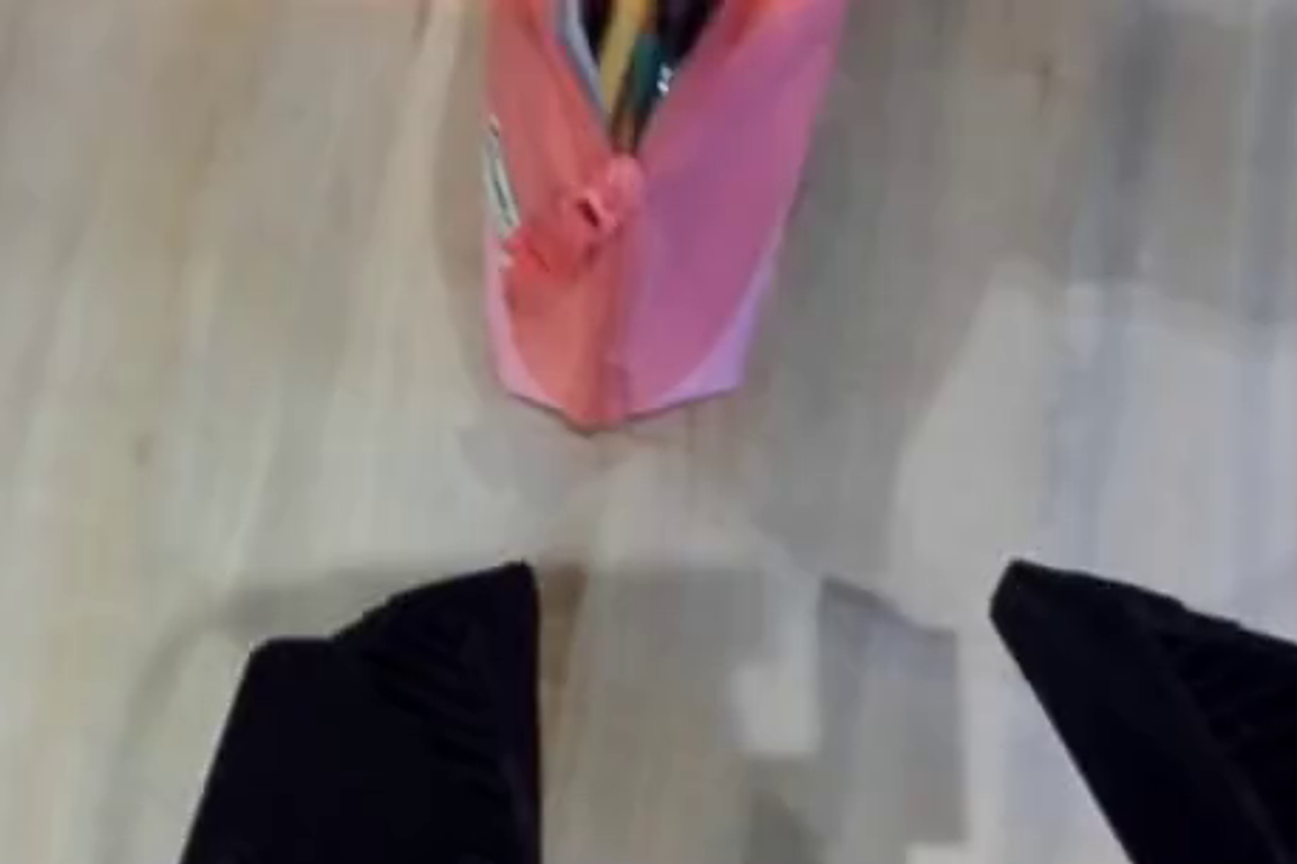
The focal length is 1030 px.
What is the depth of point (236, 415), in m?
0.33
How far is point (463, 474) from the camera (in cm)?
33.0
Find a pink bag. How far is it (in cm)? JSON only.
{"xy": [635, 239], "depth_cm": 25.0}
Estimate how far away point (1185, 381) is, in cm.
33.6
